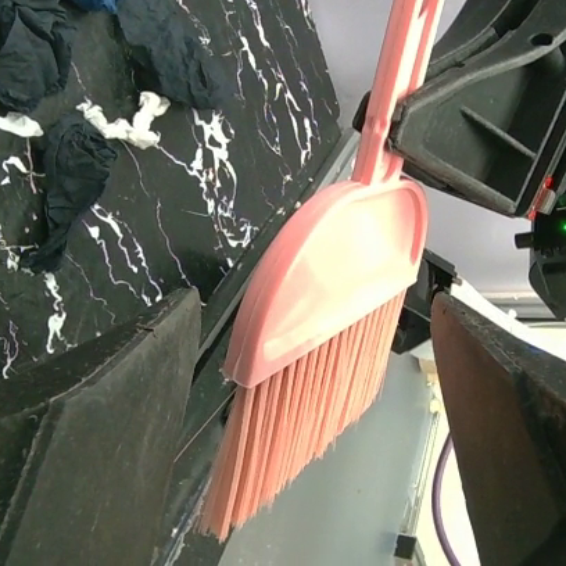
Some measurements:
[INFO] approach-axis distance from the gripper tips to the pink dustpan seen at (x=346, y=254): 2.8 centimeters
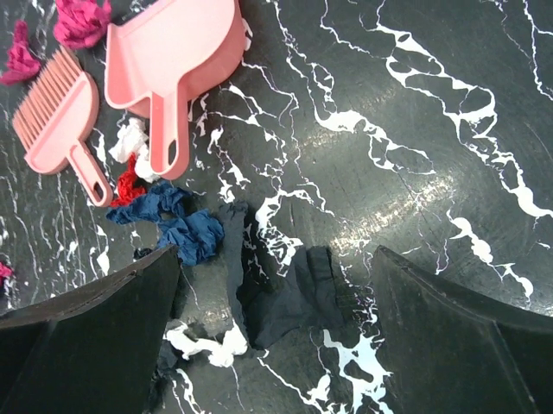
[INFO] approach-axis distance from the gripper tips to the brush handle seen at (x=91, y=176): 15.4 centimeters
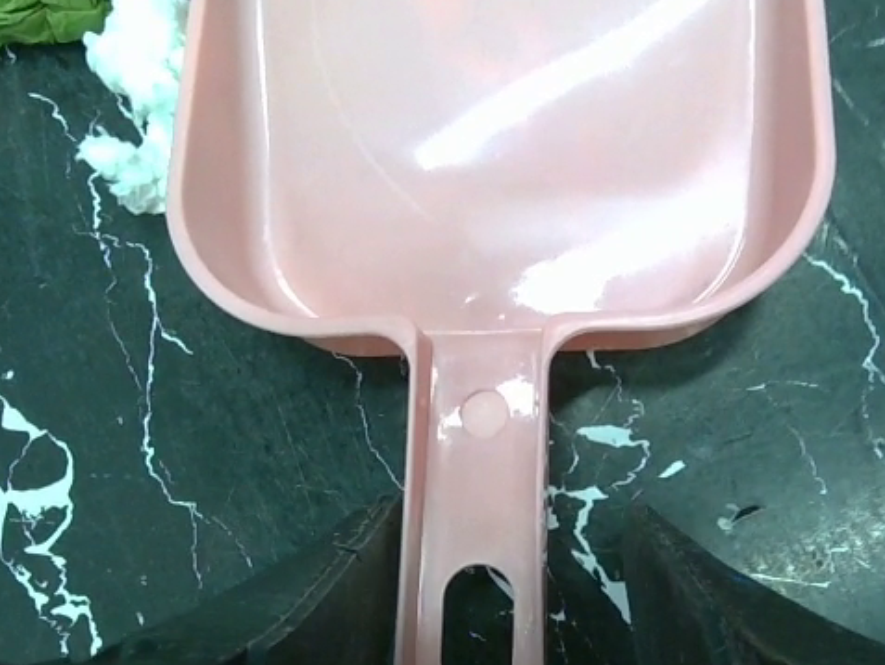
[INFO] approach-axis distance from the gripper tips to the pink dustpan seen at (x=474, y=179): 7.4 centimeters
